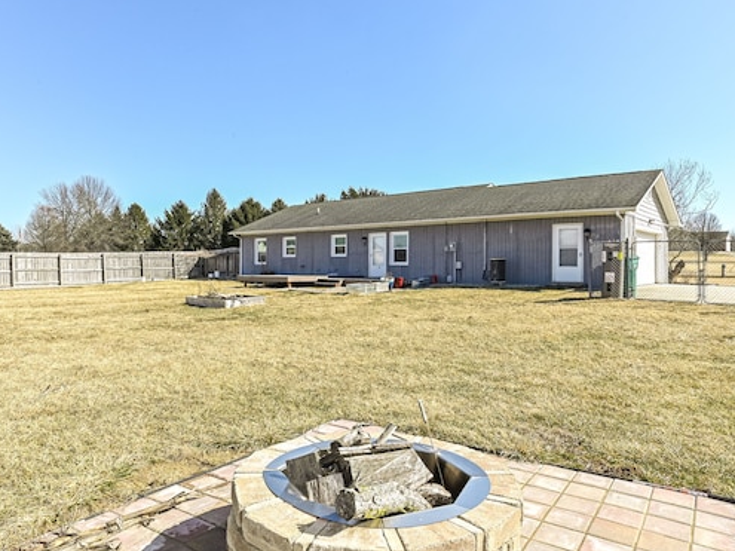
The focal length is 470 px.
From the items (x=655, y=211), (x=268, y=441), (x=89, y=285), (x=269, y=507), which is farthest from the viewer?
(x=89, y=285)

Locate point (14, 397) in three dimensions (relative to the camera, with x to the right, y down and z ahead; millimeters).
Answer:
(-3382, 1164, 4344)

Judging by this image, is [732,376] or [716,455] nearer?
[716,455]

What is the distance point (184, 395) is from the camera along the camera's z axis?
4.44 meters

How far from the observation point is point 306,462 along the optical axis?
1925 mm

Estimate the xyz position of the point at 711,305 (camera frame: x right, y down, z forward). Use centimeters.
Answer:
(739, 63, 1043)

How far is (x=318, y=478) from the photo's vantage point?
1.81 m

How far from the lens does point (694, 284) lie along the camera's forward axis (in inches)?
680

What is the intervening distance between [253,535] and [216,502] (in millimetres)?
1216

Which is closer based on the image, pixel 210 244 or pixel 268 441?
pixel 268 441

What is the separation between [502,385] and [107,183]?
38.8 m

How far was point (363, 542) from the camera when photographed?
1.36 meters

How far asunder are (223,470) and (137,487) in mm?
494

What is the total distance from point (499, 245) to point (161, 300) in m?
11.1

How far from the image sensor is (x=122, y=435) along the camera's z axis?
344 cm

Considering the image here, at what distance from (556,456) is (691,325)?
652cm

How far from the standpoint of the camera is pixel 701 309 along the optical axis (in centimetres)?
986

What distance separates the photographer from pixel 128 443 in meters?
3.31

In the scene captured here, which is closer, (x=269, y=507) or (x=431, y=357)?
(x=269, y=507)

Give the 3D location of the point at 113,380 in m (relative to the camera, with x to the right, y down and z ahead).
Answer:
(-2.75, 1.14, 4.96)

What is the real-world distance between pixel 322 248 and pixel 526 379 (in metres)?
16.3

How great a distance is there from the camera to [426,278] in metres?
17.6

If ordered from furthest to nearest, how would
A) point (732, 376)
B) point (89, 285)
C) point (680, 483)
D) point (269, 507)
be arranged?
point (89, 285) > point (732, 376) > point (680, 483) > point (269, 507)
